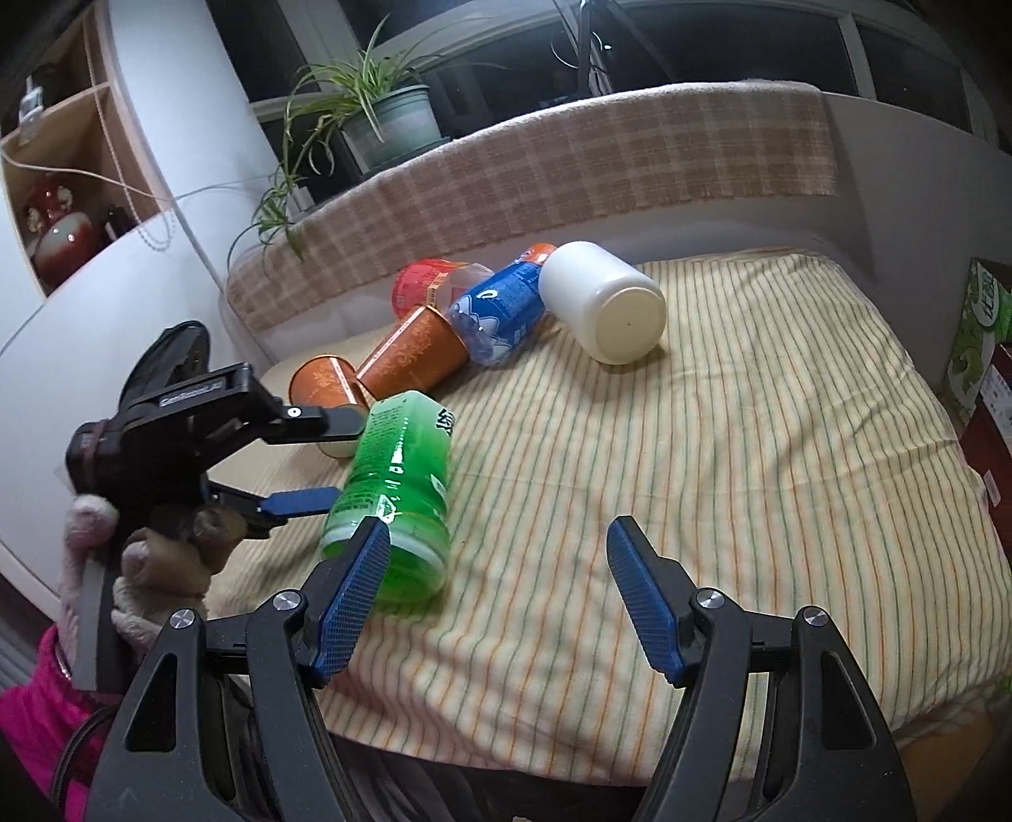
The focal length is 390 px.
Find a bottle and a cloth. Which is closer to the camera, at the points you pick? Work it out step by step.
Bottle: pixel (499, 309), depth ≈ 30.2 cm
Cloth: pixel (727, 454), depth ≈ 18.4 cm
Compare the depths: 18.4 < 30.2
Closer to the camera: cloth
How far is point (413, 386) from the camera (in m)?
0.312
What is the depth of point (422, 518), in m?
0.178
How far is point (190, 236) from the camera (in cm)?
48.8
